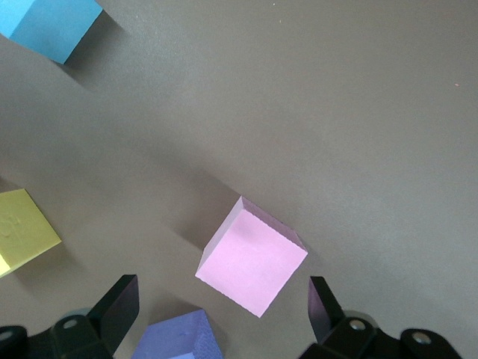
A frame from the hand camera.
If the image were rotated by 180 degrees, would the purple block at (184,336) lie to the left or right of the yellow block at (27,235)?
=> left
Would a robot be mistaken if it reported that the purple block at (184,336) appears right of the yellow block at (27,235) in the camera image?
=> no
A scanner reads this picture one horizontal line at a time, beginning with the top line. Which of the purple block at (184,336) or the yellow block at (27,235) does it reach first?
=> the yellow block
